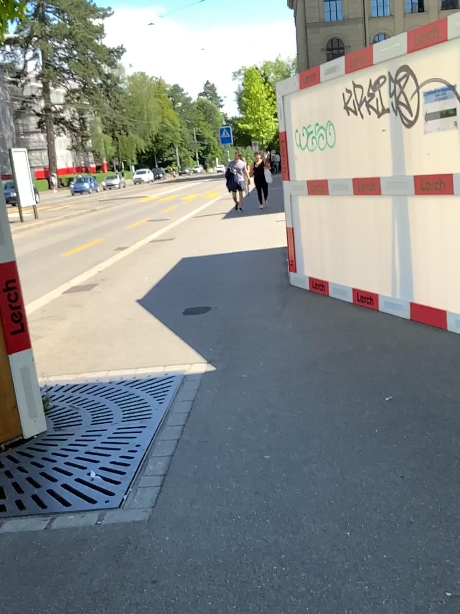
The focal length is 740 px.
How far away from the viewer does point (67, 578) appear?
260 centimetres

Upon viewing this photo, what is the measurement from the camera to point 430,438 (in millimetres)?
3411

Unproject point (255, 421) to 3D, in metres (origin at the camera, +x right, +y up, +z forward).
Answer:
(0.14, -0.61, 3.92)

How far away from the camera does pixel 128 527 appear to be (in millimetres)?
2912

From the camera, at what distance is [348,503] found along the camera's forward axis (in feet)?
9.44

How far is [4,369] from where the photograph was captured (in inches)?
163

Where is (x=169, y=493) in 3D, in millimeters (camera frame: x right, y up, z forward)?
(-261, -807, 3177)

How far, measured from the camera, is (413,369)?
445 centimetres

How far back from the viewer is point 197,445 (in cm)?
369

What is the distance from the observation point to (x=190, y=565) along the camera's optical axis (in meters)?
2.58

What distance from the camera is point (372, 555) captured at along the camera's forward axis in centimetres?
249

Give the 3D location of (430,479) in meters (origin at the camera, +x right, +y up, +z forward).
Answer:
(0.83, -0.71, 2.99)
